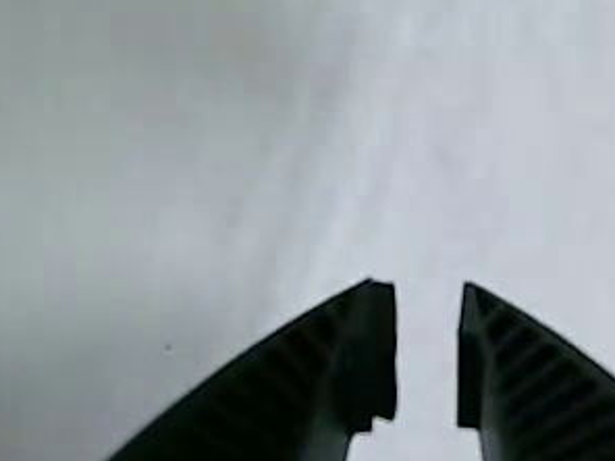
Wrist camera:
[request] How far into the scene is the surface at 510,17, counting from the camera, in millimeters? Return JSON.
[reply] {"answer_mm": 167}
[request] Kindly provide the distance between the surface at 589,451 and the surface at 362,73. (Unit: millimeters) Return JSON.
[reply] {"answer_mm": 95}
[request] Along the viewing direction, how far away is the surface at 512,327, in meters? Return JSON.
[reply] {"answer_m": 0.121}
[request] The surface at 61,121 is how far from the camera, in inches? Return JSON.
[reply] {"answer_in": 7.3}
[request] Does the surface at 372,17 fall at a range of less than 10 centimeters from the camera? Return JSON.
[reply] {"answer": false}
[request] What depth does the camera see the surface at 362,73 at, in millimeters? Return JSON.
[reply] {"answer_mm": 174}
